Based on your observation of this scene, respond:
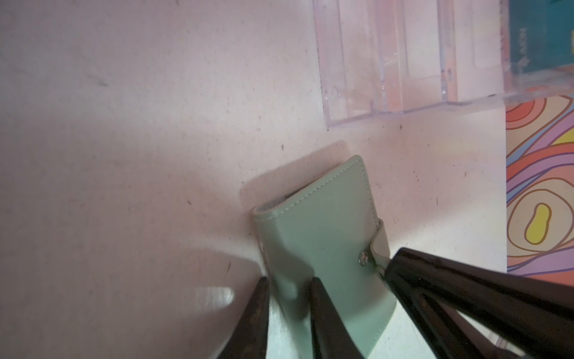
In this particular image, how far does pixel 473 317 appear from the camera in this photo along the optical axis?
0.08 m

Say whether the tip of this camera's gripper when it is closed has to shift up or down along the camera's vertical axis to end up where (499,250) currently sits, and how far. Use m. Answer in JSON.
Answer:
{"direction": "down", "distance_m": 0.096}

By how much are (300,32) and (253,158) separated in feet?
0.23

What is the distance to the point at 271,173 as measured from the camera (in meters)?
0.10

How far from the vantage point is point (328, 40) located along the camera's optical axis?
0.396 feet

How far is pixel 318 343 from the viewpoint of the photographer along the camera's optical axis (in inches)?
2.88

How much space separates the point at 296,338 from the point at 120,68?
0.415 ft

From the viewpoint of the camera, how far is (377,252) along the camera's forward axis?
0.386 ft

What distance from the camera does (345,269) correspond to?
0.11 meters

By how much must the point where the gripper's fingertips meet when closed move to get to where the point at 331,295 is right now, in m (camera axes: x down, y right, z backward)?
(0.005, 0.023, -0.007)

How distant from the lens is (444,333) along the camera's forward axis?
3.51 inches

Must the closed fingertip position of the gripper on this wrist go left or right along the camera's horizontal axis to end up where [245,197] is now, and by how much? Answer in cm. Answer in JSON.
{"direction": "left", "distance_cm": 1.9}

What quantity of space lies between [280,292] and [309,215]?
36 millimetres

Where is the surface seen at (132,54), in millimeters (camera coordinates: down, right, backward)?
(-39, -53, -68)

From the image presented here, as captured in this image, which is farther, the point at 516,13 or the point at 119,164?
the point at 516,13

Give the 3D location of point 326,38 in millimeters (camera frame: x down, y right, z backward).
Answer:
(-77, 23, -120)

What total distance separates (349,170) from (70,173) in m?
0.11

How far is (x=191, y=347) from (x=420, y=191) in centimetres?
21.3

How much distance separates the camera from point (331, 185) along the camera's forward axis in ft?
0.34

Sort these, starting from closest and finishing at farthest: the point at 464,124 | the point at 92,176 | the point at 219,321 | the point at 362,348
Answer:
1. the point at 92,176
2. the point at 219,321
3. the point at 362,348
4. the point at 464,124

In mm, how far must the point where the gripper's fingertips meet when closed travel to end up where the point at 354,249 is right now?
43

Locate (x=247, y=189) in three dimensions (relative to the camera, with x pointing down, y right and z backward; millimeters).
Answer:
(6, -19, -92)

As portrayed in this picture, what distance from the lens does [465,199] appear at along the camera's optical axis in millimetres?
286

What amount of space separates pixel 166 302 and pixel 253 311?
33 millimetres

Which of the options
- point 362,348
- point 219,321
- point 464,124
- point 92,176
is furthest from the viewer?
point 464,124

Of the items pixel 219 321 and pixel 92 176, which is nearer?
pixel 92 176

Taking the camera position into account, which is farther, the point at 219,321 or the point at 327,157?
the point at 327,157
